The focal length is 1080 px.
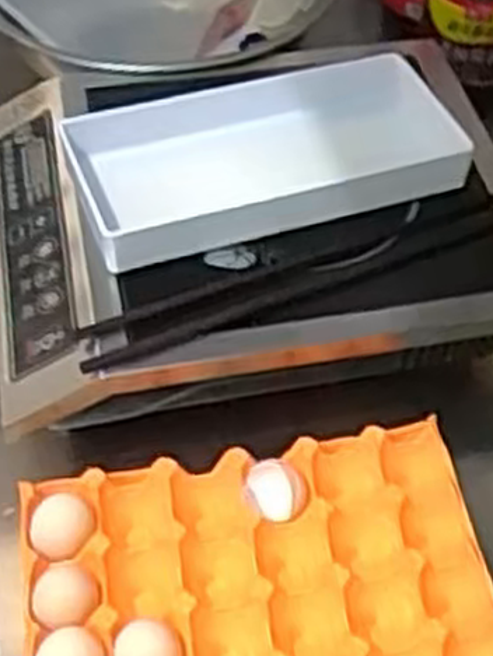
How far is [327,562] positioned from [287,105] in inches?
15.52

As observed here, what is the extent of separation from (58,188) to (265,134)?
18.0 cm

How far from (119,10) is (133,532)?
634 millimetres

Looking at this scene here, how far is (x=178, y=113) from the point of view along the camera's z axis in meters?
0.886

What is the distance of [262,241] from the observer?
82.0 centimetres

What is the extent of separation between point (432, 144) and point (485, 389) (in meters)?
0.237

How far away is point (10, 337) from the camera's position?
79.0cm

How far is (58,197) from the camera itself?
2.794 ft

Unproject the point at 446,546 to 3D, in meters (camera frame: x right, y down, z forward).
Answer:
(0.135, 0.147, 0.729)

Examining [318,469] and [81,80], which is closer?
[318,469]

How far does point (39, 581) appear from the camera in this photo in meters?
0.691

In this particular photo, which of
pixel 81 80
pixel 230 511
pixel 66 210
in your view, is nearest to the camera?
pixel 230 511

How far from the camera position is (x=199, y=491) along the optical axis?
2.487 feet

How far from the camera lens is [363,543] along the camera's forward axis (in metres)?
0.736

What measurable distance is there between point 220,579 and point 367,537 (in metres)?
0.103

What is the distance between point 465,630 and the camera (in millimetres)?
692

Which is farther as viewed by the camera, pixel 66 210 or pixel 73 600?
pixel 66 210

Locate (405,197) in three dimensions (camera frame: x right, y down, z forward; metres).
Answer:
(0.127, -0.104, 0.852)

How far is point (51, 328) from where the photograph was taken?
779 mm

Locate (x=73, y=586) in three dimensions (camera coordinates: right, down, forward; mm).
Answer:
(-108, 162, 692)

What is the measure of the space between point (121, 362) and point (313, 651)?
0.737 ft

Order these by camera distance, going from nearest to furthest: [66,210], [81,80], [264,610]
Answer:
[264,610], [66,210], [81,80]
